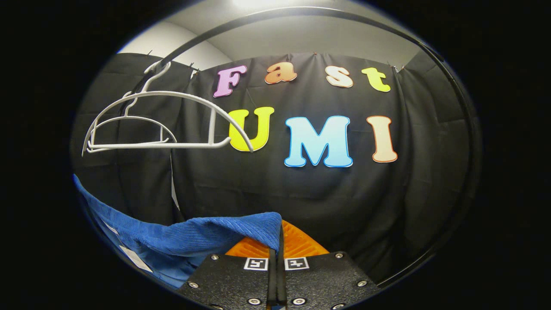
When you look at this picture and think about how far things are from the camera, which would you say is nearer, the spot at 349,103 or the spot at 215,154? the spot at 349,103
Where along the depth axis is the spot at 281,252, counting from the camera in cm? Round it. 8 cm
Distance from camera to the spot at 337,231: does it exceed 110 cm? no
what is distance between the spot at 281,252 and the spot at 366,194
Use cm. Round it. 84 cm
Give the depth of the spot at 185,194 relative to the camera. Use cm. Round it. 94 cm
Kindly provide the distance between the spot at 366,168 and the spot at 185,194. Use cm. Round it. 135 cm
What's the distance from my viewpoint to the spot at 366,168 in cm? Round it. 69 cm
